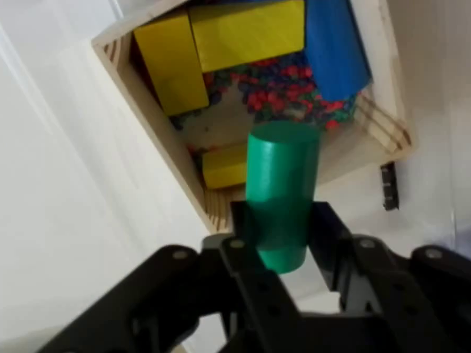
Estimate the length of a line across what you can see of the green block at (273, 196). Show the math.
Actual size ≈ 2.7 cm
Edge pixels: (245, 194), (313, 199)
Size in the image = √((313 - 245)² + (199 - 194)²) = 68 px
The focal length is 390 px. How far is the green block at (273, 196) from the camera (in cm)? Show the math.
Distance from the camera = focal length · actual size / size in the image = 390 · 2.7 / 68 = 15.5 cm
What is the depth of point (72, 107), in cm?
25.9
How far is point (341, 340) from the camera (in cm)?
8.8
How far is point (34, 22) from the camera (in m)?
0.232
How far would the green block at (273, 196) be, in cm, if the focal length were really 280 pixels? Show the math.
Distance from the camera = focal length · actual size / size in the image = 280 · 2.7 / 68 = 11.1 cm
